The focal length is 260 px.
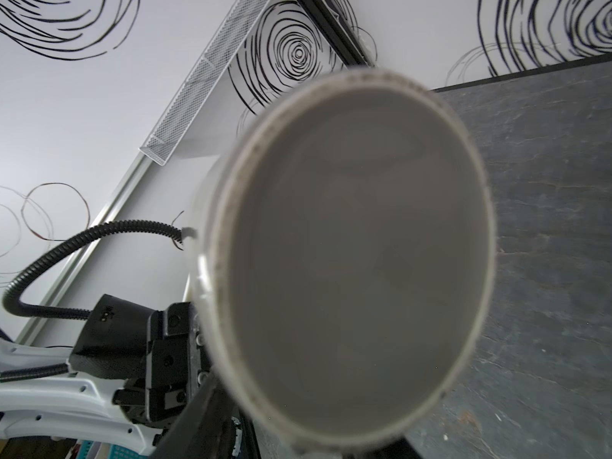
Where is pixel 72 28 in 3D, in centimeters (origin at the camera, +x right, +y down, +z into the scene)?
(-43.7, -35.3, 43.8)

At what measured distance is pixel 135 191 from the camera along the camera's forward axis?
21.50 inches

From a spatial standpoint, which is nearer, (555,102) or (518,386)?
(518,386)

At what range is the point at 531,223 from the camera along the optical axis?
321 mm

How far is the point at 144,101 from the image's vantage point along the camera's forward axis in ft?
1.677

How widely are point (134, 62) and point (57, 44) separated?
126 millimetres

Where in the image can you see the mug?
(349, 258)

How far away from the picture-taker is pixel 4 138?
1.412ft

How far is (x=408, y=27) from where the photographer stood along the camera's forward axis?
54.6 cm

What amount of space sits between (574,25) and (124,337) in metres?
0.655

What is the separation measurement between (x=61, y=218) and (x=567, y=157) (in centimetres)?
84.5

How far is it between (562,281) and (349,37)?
2.068 feet

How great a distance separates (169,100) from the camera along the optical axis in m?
0.528

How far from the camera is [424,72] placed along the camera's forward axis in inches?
23.76

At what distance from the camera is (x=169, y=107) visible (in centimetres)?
48.4

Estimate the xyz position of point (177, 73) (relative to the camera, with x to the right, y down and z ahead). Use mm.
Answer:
(-277, -314, 525)

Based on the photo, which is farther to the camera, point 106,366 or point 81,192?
point 81,192

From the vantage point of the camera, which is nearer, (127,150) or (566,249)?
(566,249)
